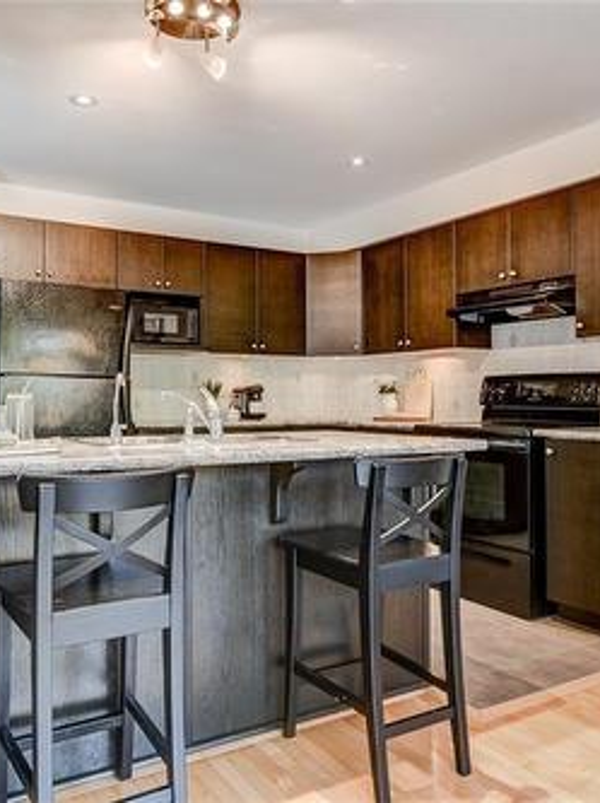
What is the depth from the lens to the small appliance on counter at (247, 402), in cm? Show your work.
Opposite edges: (253, 384), (253, 421)
Real size parallel to the image plane ≈ 29.0 cm
Size in the image = 421 − 384 = 37 px
Focal length ≈ 670 px
Depth = focal length × real size / size in the image = 670 × 29.0 / 37 = 525.1 cm
